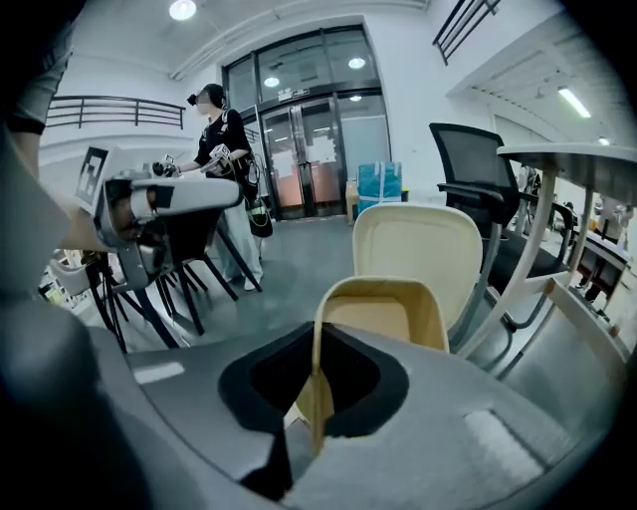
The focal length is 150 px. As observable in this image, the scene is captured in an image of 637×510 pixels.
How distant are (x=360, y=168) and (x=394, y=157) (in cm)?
125.6

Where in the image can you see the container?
[384, 311]

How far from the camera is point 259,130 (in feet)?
8.736

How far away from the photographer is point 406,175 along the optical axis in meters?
2.286

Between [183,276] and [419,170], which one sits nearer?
[183,276]

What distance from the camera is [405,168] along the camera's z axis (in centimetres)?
224.4

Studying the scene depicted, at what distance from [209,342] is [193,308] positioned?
23.2cm

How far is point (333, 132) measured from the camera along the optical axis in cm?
246.6

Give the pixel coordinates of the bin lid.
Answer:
(420,250)

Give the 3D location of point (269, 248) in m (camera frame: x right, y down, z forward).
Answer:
(-0.650, -0.015, 1.996)

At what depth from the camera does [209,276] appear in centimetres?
148.2

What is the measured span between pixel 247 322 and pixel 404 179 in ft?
9.847

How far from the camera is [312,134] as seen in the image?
2.567 metres

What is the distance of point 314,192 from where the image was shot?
306.9 centimetres

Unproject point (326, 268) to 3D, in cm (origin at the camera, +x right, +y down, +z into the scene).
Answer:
(8.9, 17.2, 137.2)

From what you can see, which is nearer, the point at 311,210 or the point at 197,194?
the point at 197,194

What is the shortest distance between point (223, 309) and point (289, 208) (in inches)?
107.19

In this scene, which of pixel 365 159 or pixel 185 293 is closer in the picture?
pixel 185 293

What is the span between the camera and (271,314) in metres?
0.939
